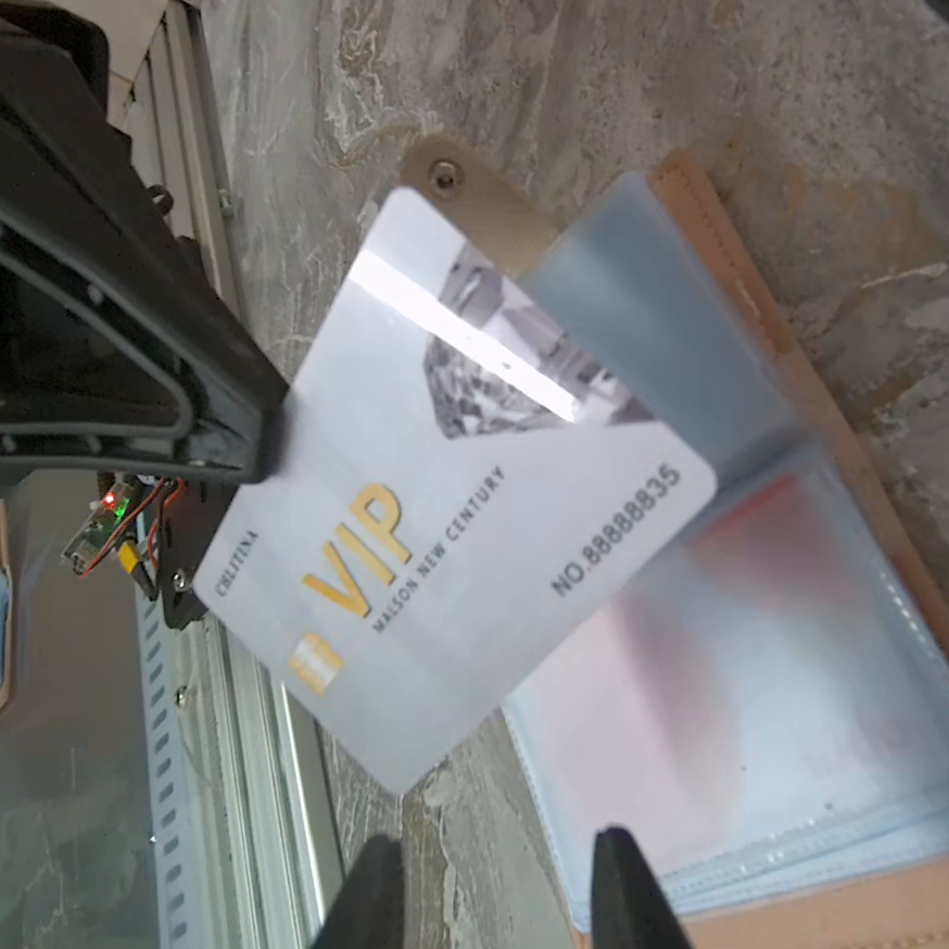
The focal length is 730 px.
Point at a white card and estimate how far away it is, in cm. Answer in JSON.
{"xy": [478, 489], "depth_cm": 9.9}
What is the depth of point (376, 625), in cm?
11.4
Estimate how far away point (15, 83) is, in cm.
10.7
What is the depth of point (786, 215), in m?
0.16
